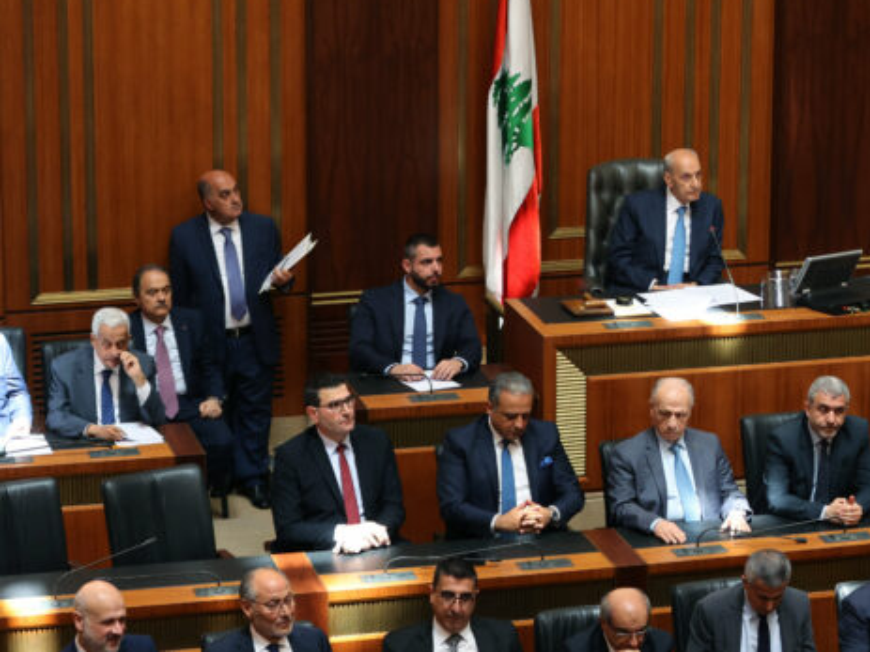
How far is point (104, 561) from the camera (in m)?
15.64
